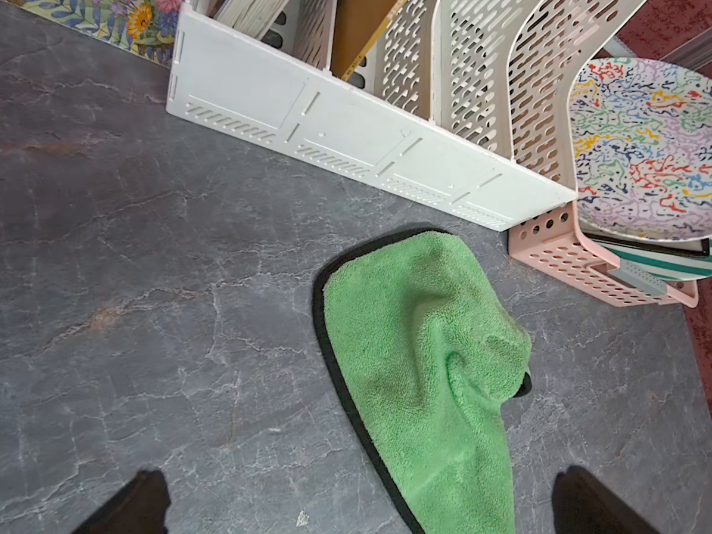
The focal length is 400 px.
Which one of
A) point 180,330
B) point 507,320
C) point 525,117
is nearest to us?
point 180,330

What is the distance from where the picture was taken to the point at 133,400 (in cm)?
23.4

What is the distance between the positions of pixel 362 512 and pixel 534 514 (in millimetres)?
176

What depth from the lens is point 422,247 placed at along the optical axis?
35.0cm

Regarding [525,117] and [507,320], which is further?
[525,117]

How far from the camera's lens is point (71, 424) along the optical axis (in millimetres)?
218

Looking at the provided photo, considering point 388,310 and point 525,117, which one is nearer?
point 388,310

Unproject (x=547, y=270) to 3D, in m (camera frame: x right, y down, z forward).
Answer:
(0.209, 0.003, 0.434)

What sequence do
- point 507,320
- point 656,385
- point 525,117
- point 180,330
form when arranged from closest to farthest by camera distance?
point 180,330 → point 507,320 → point 525,117 → point 656,385

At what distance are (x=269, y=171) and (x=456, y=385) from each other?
21.0cm

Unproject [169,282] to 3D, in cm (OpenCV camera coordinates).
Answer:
(-11.8, 0.9, 25.7)

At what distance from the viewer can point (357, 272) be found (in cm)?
32.0

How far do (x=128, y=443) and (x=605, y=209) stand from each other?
1.567 feet

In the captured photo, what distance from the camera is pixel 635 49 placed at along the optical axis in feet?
2.053

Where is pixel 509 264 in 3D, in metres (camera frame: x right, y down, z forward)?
(0.161, -0.003, 0.417)

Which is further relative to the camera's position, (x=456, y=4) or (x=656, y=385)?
(x=656, y=385)

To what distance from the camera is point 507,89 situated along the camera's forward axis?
410 mm

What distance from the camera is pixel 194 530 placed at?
23.4cm

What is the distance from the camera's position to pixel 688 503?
471 mm

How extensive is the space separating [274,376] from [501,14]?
38.4 centimetres

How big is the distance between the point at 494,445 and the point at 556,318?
0.570 feet

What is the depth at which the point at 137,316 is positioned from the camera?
244mm

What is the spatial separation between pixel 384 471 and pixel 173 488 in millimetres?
139
